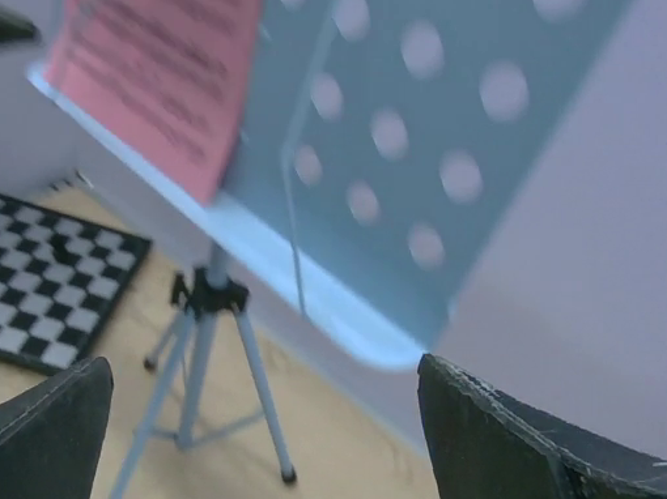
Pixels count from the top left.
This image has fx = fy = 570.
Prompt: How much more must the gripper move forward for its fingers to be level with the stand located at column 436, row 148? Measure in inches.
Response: Still 6.1 inches.

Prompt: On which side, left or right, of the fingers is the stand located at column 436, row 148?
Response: Right, no doubt.

